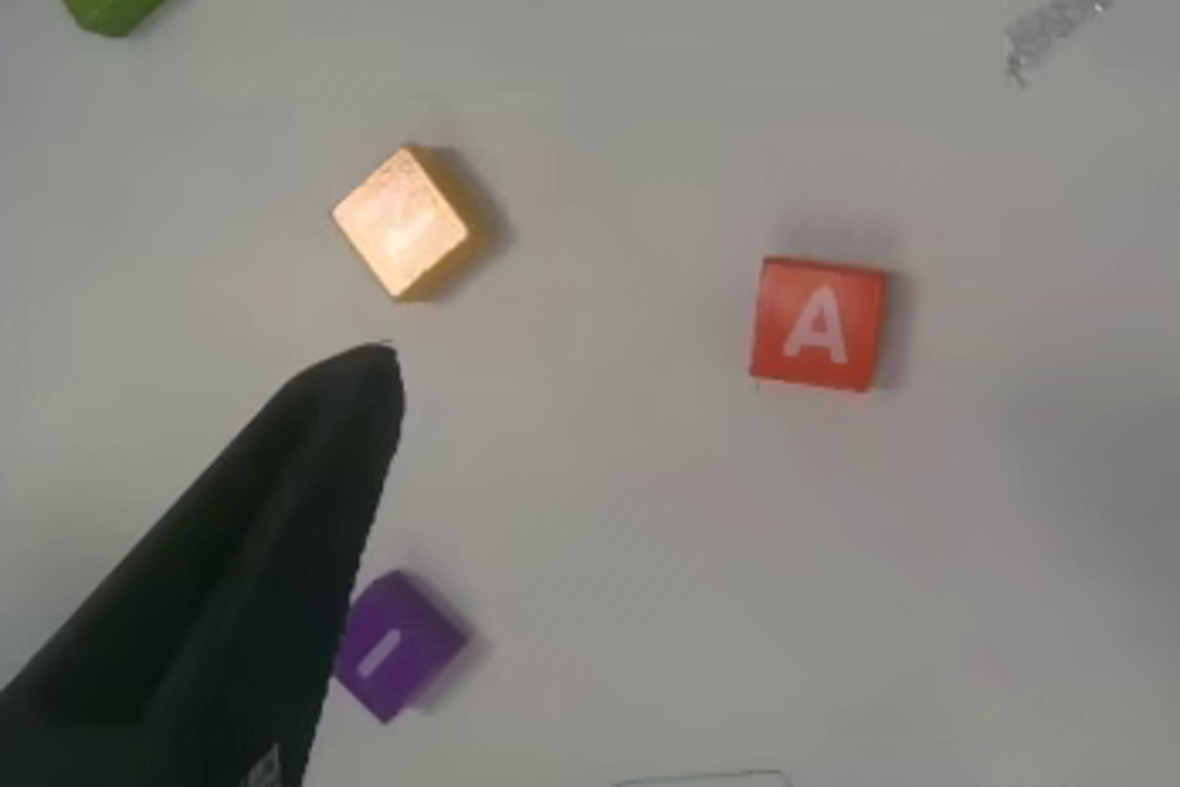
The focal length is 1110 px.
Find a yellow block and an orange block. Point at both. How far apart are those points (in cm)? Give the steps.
Yellow block: at (405, 228), depth ≈ 28.3 cm
Orange block: at (818, 300), depth ≈ 26.8 cm
Difference in the image plane ≈ 10.7 cm
Depth difference = 28.3 − 26.8 = 1.5 cm
Total distance = √(difference in the image plane² + depth difference²) = √(10.7² + 1.5²) = 10.8 cm
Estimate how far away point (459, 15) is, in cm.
29.0
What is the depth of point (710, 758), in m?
0.30
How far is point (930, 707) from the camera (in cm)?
29.2
